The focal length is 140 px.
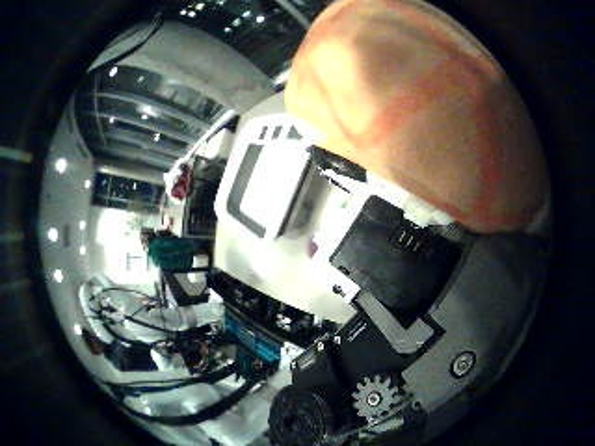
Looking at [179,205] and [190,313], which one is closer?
[190,313]

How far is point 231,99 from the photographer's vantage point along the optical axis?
3.683 ft

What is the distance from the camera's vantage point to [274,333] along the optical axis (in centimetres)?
35.9

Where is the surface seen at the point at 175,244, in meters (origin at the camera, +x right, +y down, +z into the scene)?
(-1.847, 0.374, 1.749)

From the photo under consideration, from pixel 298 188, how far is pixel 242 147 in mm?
279

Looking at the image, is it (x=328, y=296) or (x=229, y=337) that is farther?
(x=229, y=337)

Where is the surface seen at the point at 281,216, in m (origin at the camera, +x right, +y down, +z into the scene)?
(-0.029, -0.008, 0.309)

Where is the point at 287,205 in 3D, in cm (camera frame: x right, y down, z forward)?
(-1.6, -3.3, 30.6)

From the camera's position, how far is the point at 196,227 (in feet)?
8.155

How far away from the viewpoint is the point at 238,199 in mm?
540

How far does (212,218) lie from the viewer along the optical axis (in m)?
2.118

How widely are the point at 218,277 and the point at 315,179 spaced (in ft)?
4.766

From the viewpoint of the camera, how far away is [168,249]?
164.3 cm

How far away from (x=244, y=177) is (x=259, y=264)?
34.1 centimetres

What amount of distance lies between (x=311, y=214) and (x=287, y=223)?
7.5 centimetres

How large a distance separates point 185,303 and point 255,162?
841 millimetres

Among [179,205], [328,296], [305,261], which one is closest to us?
[328,296]

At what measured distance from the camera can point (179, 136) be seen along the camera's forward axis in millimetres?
2479

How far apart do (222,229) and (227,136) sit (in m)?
1.864

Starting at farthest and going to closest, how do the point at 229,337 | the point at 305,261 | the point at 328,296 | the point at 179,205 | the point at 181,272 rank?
the point at 179,205
the point at 181,272
the point at 229,337
the point at 305,261
the point at 328,296

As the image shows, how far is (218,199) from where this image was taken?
0.489 m

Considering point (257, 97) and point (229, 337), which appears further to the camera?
point (257, 97)

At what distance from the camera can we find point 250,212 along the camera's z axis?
52.3 centimetres
